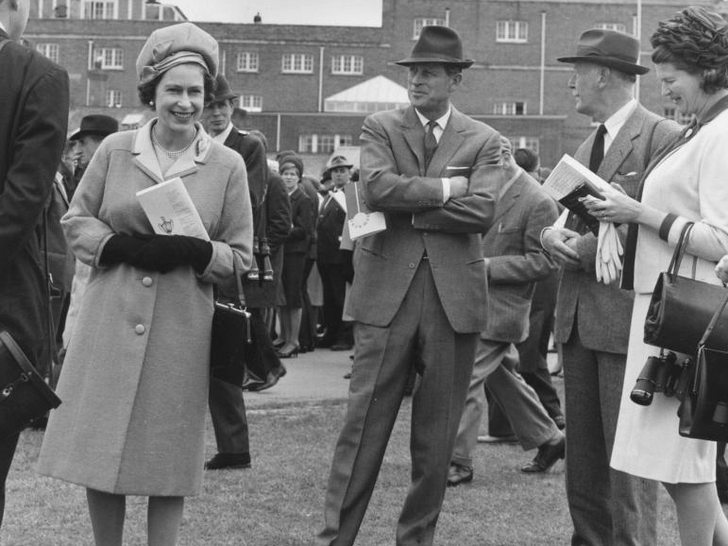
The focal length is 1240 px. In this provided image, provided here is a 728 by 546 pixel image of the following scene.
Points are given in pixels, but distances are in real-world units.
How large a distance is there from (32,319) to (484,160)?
2718 millimetres

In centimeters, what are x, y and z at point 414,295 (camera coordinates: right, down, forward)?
(24, 11, 599)

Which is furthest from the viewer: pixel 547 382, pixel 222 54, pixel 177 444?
pixel 222 54

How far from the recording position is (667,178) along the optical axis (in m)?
5.11

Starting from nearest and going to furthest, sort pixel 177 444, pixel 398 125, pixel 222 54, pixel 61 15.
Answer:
pixel 177 444 → pixel 398 125 → pixel 61 15 → pixel 222 54

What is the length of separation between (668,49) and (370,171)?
159 cm

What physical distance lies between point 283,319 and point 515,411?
7.09m

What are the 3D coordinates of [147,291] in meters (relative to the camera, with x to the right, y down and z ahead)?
(-0.87, 0.07, 5.00)

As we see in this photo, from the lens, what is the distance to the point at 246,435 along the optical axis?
807 centimetres

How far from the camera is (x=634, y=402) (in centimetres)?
496

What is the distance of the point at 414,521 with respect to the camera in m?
5.96

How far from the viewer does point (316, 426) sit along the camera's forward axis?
9879mm

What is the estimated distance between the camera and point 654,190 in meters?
5.15

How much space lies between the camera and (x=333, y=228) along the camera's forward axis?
16620 millimetres

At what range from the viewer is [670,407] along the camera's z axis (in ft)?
16.2

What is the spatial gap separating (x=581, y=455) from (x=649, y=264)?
1105 millimetres

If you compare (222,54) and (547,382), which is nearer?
(547,382)

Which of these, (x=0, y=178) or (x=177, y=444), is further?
(x=177, y=444)

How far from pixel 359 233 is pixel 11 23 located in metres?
2.23

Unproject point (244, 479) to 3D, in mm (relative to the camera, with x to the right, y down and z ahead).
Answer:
(-754, 1298, 7820)

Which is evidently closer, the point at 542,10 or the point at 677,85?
the point at 677,85

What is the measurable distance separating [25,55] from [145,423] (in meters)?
1.58

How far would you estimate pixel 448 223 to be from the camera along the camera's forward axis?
19.6 ft
